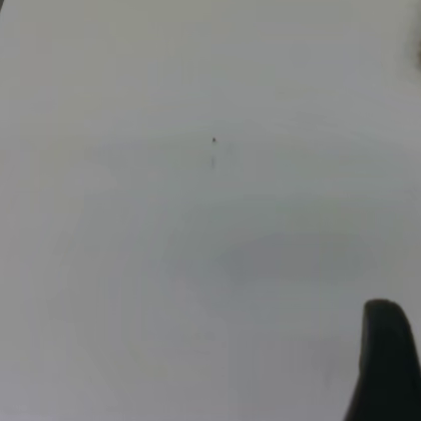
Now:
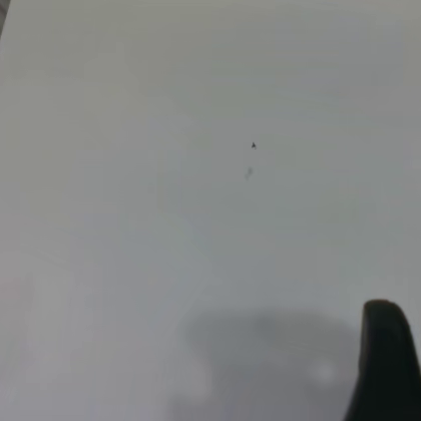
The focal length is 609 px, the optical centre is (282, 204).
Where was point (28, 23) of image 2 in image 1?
[1, 62]
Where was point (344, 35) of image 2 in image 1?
[284, 48]
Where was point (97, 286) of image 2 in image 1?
[71, 273]
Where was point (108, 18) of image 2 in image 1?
[74, 52]
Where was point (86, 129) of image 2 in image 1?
[57, 140]
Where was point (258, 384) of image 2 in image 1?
[237, 343]
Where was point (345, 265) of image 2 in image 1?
[308, 228]
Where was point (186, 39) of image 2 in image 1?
[145, 62]
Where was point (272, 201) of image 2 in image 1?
[235, 181]
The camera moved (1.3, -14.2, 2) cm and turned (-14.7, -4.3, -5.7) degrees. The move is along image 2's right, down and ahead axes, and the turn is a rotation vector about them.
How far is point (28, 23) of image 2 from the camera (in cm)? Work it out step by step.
Same point in image 1: (1, 62)
Lens distortion: too large to triangulate
Estimated depth ≈ 49.5 cm
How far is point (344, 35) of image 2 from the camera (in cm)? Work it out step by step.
Same point in image 1: (284, 48)
Lens distortion: small
With the camera's turn undone = (284, 48) rotated by (14.7, 4.3, 5.7) degrees = (358, -132)
Shift in y = -132 - 35 = -167 px
Pixels from centre = -132 - 204 = -336 px
Depth = (focal length * move down - pixels from centre * move ahead) / shift = (609 * (-14.2) - (-336) * 2) / (-167) = (-8647.8 - (-672)) / (-167) = -7975.8 / (-167) = 47.8 cm
